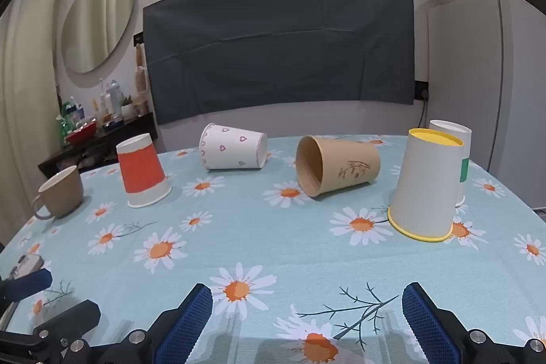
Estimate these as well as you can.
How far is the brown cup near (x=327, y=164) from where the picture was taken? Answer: 24.5 cm
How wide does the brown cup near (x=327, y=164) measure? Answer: 5.6 cm
